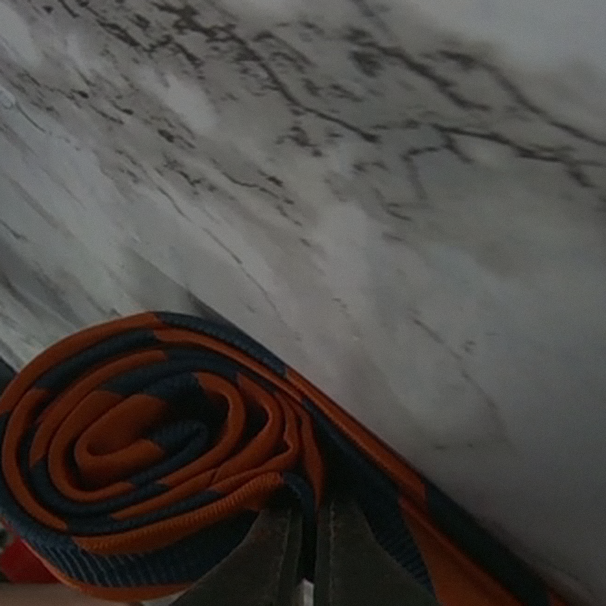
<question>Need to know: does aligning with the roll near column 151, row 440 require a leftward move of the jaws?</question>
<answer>Yes.</answer>
